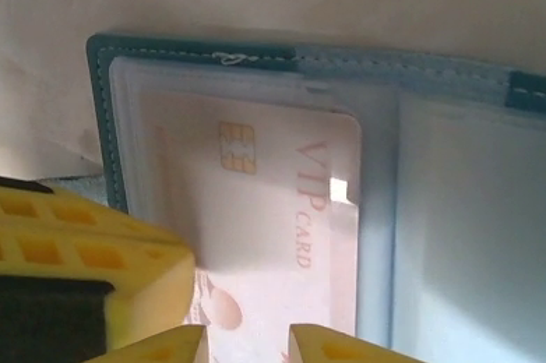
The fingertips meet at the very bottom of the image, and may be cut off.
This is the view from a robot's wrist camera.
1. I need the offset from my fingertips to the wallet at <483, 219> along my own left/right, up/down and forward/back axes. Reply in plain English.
1.8 inches to the right, 0.5 inches up and 0.9 inches forward to reach the wallet at <483, 219>.
